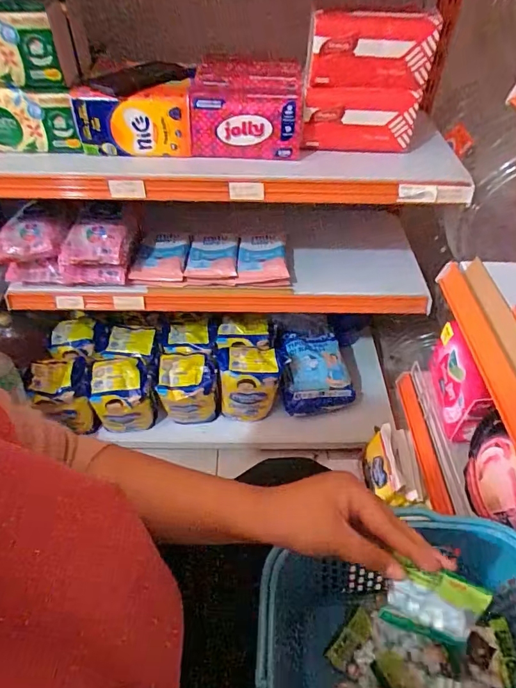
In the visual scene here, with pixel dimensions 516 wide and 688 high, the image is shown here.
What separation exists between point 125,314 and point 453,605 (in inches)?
41.08

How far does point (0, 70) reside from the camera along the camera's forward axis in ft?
2.269

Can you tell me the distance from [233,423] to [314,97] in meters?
0.768

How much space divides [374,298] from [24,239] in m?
0.716

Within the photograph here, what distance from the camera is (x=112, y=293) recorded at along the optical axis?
3.010 feet

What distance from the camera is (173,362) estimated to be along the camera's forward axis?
1.048 metres

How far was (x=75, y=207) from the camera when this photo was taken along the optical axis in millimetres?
966

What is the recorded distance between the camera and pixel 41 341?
1099mm

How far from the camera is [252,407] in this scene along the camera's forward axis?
3.633 feet

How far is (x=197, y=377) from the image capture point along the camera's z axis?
103.0cm

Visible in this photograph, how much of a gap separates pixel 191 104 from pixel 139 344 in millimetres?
605

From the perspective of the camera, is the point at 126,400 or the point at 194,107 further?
the point at 126,400

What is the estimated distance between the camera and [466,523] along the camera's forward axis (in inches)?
18.18

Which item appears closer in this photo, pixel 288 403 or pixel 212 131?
pixel 212 131

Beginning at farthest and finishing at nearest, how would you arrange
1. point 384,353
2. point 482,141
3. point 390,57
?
point 384,353 → point 482,141 → point 390,57

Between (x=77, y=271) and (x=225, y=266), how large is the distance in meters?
0.304

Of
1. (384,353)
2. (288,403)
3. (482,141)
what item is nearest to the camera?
(482,141)

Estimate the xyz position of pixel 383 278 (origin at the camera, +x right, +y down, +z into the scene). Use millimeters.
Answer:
(306, -159, 1066)

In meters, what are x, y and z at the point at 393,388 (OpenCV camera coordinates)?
(0.404, 0.133, 1.301)

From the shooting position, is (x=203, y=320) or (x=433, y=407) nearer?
(x=433, y=407)

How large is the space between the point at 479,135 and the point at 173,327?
0.782 metres

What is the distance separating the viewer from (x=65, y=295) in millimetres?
923

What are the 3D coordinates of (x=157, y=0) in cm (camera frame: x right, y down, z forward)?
(-16.6, -56.8, 72.2)
